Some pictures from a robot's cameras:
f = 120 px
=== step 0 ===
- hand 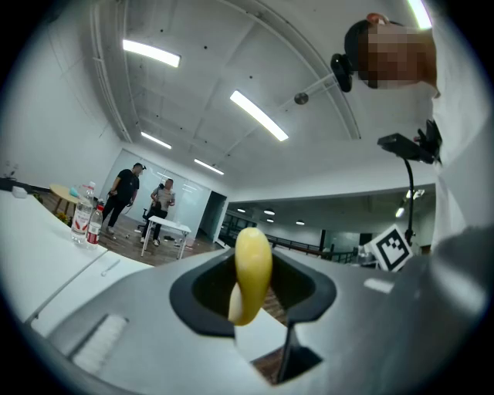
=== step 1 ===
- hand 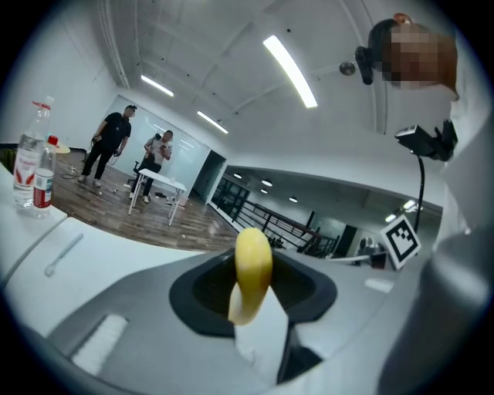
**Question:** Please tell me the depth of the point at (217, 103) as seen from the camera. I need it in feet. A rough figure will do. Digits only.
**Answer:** 11

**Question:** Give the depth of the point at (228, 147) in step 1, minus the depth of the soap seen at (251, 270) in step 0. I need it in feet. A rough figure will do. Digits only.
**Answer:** 16

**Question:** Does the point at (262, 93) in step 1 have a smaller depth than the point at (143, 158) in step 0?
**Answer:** yes

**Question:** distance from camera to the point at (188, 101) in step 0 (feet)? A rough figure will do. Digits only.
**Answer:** 8

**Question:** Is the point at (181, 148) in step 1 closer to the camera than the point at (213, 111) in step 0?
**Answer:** no

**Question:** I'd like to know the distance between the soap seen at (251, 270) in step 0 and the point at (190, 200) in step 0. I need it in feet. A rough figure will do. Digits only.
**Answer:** 17

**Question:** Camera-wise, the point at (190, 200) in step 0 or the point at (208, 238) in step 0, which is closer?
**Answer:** point at (190, 200) in step 0

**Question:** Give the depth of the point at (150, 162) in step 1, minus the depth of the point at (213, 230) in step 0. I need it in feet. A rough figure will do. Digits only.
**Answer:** -11

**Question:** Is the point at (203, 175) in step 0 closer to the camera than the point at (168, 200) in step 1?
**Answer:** no

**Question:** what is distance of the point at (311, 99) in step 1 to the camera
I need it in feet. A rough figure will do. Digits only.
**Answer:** 4

